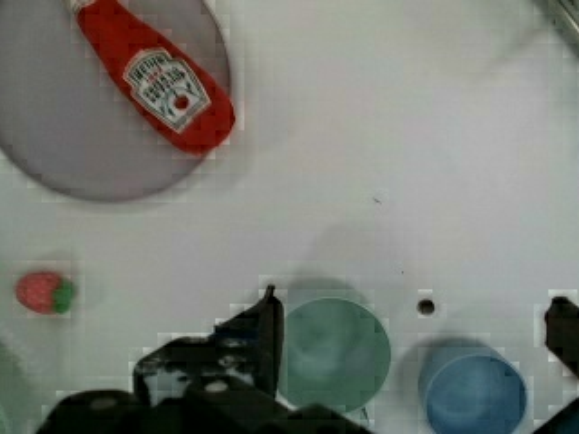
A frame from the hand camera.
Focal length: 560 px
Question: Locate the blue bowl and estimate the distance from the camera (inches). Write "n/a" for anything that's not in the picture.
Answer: x=471, y=387, 21.3 in

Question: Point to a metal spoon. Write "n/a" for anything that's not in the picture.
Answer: n/a

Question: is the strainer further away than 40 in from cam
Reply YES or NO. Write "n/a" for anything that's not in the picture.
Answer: n/a

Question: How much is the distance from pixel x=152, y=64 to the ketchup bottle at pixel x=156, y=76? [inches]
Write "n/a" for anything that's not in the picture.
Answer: about 0.4 in

